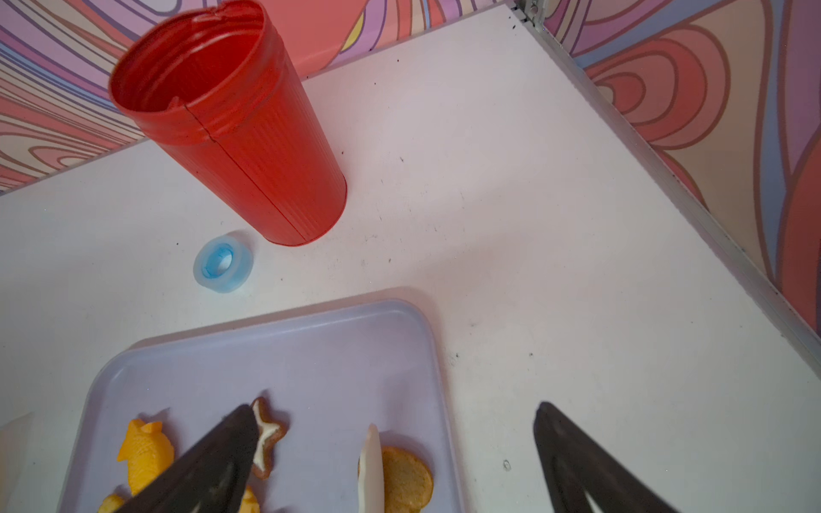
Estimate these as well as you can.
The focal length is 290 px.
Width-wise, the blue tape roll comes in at 0.057 metres.
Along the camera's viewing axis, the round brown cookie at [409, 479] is 0.196 metres out.
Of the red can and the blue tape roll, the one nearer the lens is the red can.
